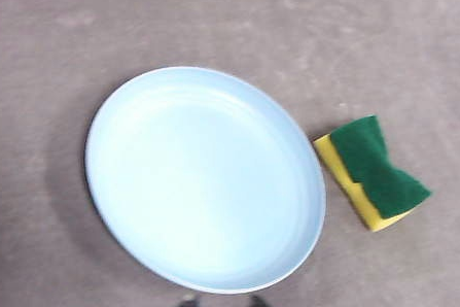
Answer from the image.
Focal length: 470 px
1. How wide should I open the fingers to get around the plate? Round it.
Width-wise, the plate comes in at 0.21m.
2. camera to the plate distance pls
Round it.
The camera sees the plate at a depth of 0.39m.
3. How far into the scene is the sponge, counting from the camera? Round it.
The sponge lies at roughly 0.44m from the camera.
